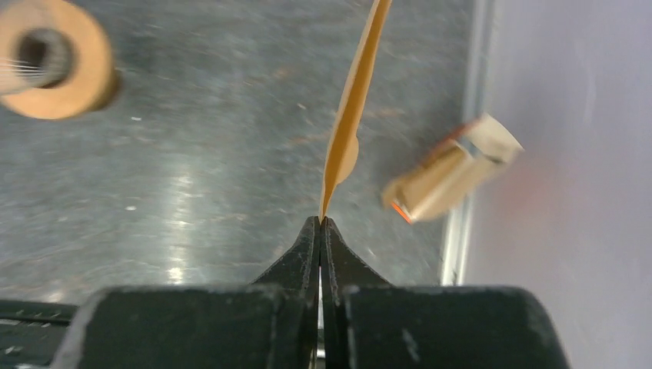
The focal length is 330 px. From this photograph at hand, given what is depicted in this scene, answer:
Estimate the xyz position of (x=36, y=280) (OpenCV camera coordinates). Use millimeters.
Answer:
(-419, 139, 477)

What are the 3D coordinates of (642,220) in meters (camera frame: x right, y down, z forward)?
(0.257, 0.028, 0.266)

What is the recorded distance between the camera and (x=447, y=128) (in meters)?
0.49

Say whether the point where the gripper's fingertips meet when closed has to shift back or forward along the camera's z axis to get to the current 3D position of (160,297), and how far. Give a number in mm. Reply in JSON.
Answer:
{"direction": "back", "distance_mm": 116}

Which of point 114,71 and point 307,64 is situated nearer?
point 114,71

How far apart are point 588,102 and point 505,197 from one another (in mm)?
157

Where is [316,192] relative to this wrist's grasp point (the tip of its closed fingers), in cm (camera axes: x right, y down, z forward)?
(-1.0, -0.7, 33.8)

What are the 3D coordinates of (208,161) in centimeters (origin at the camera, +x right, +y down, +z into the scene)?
(-16.8, -3.5, 48.0)

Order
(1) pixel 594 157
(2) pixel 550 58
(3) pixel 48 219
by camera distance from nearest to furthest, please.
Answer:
(1) pixel 594 157 < (2) pixel 550 58 < (3) pixel 48 219

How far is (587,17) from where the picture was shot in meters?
0.34

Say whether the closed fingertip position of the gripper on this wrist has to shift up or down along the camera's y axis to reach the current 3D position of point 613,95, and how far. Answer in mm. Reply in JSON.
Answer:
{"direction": "up", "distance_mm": 100}

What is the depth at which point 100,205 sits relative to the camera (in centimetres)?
47.6

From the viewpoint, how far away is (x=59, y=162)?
472 mm

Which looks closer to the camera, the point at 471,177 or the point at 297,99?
the point at 471,177

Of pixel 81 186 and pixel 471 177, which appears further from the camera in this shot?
pixel 81 186

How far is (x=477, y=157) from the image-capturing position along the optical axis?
0.39m

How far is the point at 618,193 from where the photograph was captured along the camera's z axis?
0.29m

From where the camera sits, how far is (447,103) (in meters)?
0.49

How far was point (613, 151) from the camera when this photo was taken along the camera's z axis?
29.6 centimetres

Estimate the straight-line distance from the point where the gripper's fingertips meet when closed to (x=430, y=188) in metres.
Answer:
0.28

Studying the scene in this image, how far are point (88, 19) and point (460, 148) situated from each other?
0.41 m

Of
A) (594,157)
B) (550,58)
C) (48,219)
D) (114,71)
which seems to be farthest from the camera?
(48,219)

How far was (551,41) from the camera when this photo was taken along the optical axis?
38.9cm

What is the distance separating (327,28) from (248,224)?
0.31 m

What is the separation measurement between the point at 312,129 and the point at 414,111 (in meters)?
0.15

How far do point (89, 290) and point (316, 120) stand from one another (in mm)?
415

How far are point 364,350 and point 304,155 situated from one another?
0.46 metres
